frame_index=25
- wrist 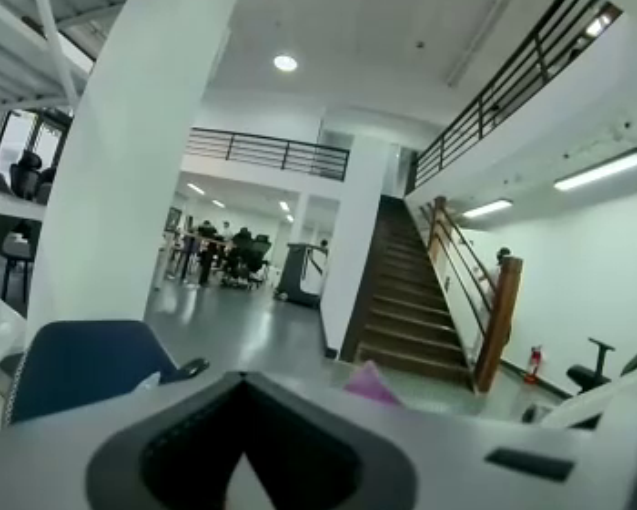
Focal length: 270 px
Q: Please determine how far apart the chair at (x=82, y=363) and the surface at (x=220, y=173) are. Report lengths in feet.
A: Approx. 20.5 feet.
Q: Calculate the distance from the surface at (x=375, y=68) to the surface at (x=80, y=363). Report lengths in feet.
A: Approx. 23.8 feet.
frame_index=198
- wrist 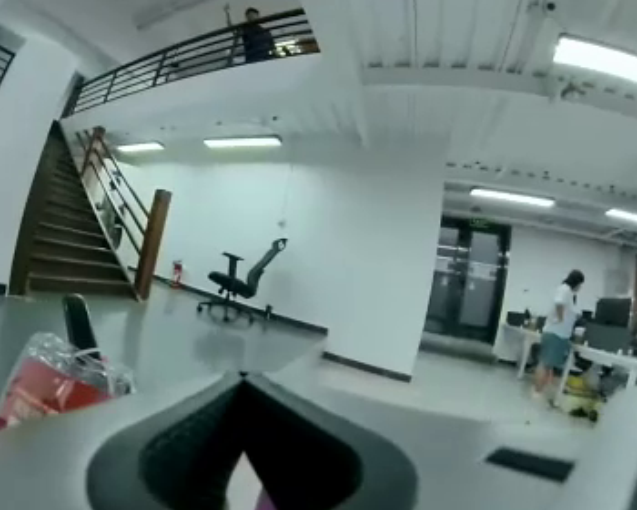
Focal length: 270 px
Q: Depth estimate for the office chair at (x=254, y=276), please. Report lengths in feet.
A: Approx. 9.8 feet.
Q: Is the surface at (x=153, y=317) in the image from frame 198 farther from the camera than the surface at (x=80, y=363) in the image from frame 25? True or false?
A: True.
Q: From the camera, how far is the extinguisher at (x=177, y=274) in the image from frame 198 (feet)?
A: Approx. 12.0 feet.
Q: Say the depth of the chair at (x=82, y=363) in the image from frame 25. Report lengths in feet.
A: Approx. 1.3 feet.
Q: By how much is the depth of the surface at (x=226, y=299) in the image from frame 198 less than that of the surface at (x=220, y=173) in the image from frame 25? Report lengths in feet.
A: 9.9 feet.
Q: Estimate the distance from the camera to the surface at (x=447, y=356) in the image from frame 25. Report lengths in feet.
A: Approx. 8.7 feet.
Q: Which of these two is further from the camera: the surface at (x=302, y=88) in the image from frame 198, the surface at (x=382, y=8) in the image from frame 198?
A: The surface at (x=302, y=88) in the image from frame 198.
